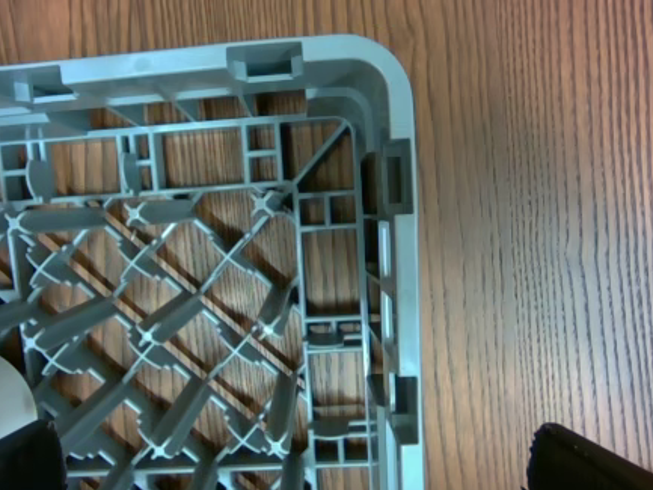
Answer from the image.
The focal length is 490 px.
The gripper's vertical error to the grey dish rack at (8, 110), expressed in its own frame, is 4.4 cm up.
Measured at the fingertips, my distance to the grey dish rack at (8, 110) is 21.9 cm.
